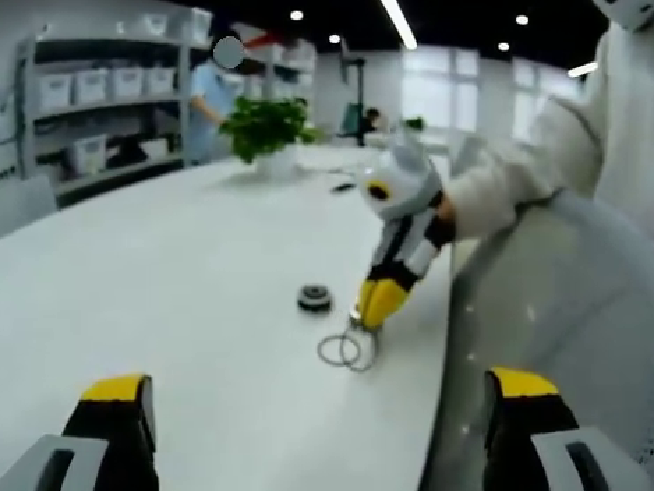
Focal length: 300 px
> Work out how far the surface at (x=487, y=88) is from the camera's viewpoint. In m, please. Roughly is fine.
About 4.20 m.
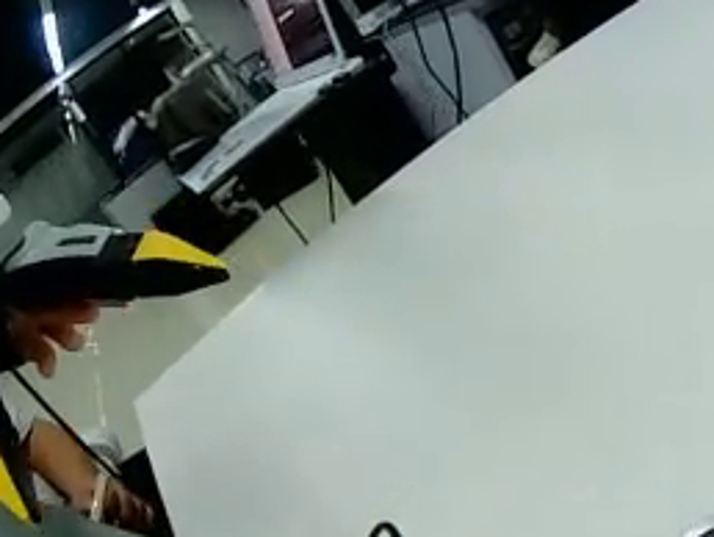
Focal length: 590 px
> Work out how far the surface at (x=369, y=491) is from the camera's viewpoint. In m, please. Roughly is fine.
About 0.27 m.
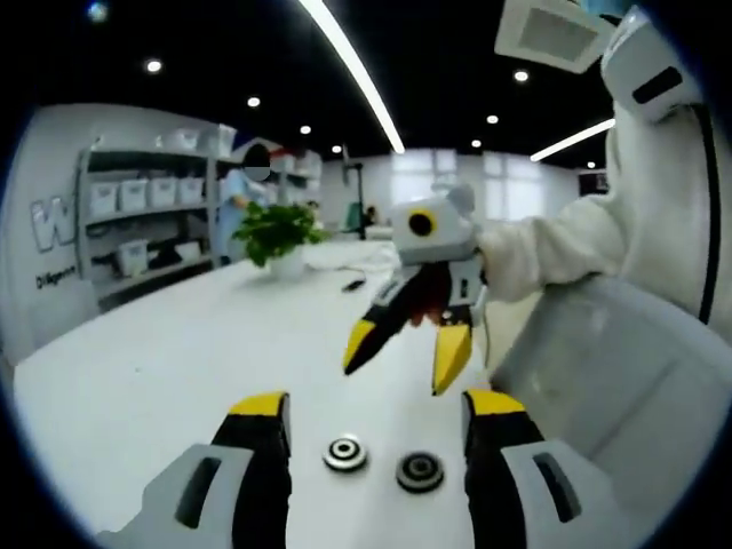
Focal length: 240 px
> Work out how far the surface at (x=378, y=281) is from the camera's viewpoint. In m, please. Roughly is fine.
About 0.81 m.
